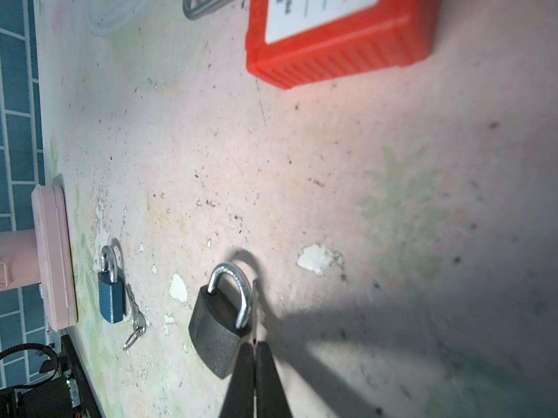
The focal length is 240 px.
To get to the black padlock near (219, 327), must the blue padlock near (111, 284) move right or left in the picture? right
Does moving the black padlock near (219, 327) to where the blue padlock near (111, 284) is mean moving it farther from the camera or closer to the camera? farther
